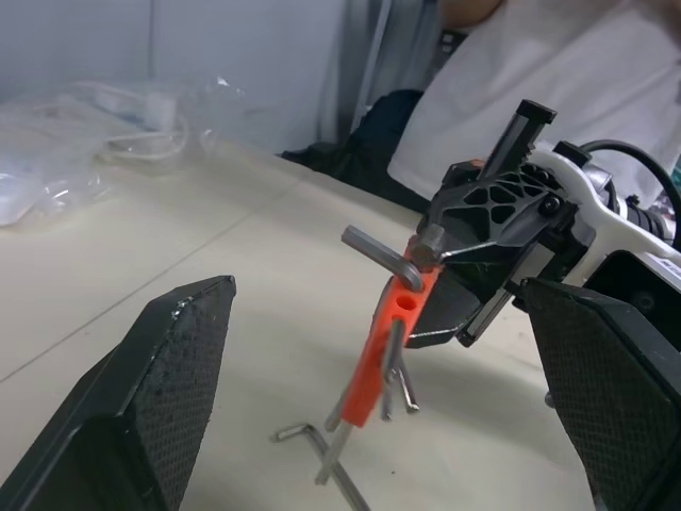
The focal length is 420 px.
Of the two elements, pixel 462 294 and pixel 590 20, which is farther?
pixel 590 20

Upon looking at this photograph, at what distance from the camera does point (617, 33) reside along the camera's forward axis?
56.6cm

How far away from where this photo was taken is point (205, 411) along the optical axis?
8.1 centimetres

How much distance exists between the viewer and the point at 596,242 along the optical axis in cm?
15.0

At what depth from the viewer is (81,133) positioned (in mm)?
471

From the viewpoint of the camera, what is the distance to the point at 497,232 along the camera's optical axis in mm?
128

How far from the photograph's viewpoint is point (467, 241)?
0.124m

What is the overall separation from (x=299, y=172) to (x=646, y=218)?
0.471 meters

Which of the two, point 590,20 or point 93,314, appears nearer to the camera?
point 93,314

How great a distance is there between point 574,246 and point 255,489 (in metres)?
0.176

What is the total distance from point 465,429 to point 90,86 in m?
0.563

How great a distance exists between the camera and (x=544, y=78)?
2.054 ft

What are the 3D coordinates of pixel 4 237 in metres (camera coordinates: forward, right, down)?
(0.320, -0.260, -0.015)

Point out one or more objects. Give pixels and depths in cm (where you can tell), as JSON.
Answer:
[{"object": "loose hex key", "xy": [293, 432]}, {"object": "holder", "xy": [385, 341], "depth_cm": 10.2}]

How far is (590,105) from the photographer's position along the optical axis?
593mm

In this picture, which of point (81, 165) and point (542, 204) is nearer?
point (542, 204)

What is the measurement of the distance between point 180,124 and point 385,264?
54.3 centimetres

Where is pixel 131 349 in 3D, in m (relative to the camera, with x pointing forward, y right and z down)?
(0.065, -0.032, 0.014)
